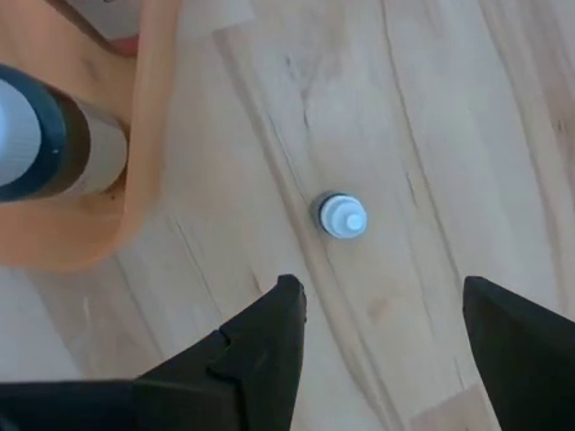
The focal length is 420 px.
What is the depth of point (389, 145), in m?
0.21
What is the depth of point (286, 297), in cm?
9.2
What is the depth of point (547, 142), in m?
0.23
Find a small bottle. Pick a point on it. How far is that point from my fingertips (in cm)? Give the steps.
Where the fingertips would meet: at (387, 293), depth: about 10.9 cm
Small bottle: at (31, 146), depth: about 9.8 cm
Forward = object depth - fingertip depth = 9.8 - 10.9 = -1.1 cm
Right of the fingertips: about -8.6 cm
Down from the fingertips: about -3.7 cm
Distance = sqrt(forward^2 + right^2 + down^2) = sqrt((-1.1)^2 + (-8.6)^2 + (-3.7)^2) = 9.4 cm
